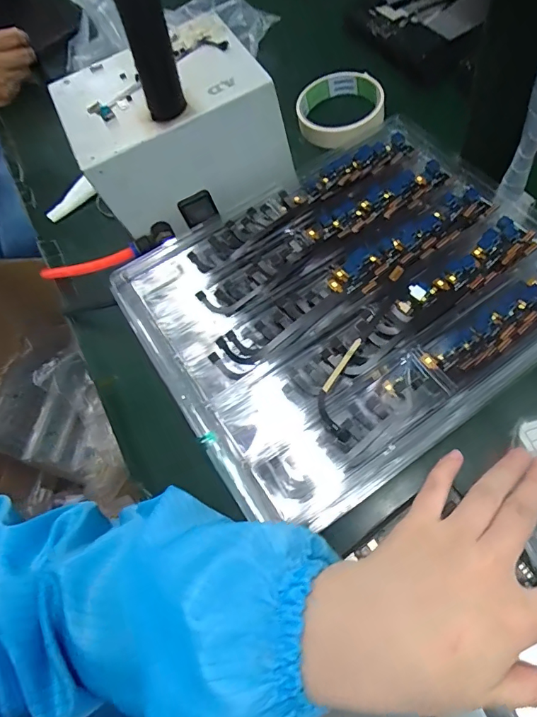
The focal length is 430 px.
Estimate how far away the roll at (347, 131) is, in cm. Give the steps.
Edges: (295, 110), (385, 110)
Real size ≈ 9.0 cm
Apparent size = 385 - 295 = 90 px
Depth = focal length · real size / apparent size = 430 · 9.0 / 90 = 43.0 cm
